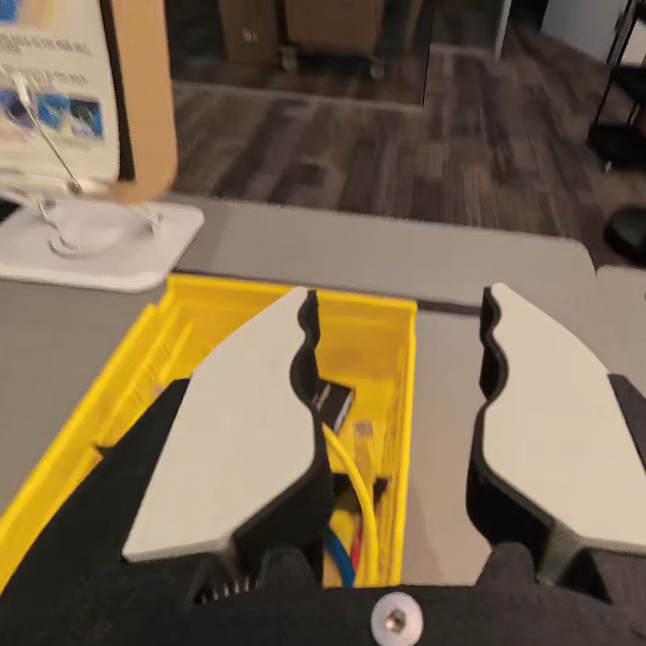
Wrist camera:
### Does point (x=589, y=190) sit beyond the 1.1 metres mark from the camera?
Yep

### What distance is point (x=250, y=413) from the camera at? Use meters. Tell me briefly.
0.09 metres.

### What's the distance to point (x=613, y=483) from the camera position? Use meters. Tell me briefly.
Its depth is about 0.06 metres.

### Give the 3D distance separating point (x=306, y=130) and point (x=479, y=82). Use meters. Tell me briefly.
About 1.45 metres.

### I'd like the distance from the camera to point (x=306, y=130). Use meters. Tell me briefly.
The depth is 2.42 metres.

